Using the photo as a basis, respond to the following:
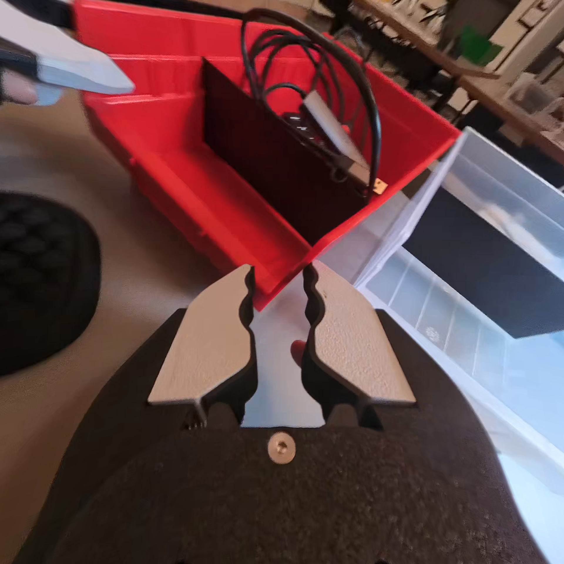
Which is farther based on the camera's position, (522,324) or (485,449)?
(522,324)

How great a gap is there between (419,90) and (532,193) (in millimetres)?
1620

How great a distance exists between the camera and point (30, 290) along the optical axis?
13.5 cm

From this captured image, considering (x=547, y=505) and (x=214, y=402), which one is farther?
(x=547, y=505)

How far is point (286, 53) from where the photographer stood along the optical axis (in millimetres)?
259

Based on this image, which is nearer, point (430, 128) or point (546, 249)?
point (430, 128)

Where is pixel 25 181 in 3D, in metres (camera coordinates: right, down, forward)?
(-0.201, -0.078, 0.185)

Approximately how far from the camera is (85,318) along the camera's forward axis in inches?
5.81

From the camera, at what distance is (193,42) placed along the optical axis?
7.56 inches

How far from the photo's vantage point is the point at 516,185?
0.963 feet

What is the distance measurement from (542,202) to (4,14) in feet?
1.606

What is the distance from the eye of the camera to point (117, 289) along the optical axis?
169 millimetres

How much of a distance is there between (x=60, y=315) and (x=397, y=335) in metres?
0.175

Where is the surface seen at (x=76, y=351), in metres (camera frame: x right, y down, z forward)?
(-0.125, 0.042, 0.144)

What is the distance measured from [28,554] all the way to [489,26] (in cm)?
318.5

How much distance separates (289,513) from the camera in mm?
41

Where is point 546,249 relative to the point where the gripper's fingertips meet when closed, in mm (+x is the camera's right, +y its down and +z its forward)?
(342, -33, 161)

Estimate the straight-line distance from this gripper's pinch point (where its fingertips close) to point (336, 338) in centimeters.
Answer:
7.2

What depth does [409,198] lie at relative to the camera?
0.368m

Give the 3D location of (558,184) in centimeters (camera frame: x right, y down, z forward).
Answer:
(128.9, -45.4, 110.4)

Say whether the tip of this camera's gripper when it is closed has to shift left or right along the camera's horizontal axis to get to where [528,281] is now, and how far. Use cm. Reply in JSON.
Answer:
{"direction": "right", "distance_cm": 24.2}

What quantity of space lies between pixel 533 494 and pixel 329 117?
36.8cm

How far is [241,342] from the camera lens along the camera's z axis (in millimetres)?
79

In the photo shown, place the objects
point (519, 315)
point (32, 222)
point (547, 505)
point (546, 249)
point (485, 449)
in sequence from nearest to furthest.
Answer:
point (485, 449), point (32, 222), point (547, 505), point (519, 315), point (546, 249)

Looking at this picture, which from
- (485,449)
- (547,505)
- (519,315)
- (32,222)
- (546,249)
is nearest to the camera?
(485,449)

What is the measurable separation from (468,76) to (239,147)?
1.652 metres

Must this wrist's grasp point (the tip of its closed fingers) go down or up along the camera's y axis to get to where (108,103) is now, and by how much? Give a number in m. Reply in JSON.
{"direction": "up", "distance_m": 0.120}
